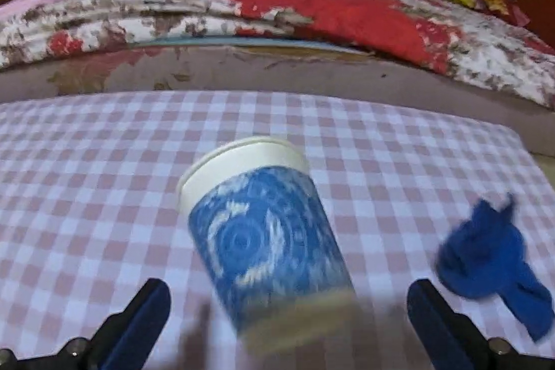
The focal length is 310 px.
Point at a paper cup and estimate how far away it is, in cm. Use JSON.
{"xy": [260, 229], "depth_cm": 11.5}
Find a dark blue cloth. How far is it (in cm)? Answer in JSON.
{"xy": [480, 261], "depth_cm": 13.5}
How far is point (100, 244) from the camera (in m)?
0.164
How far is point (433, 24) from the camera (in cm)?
34.4
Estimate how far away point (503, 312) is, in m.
0.150
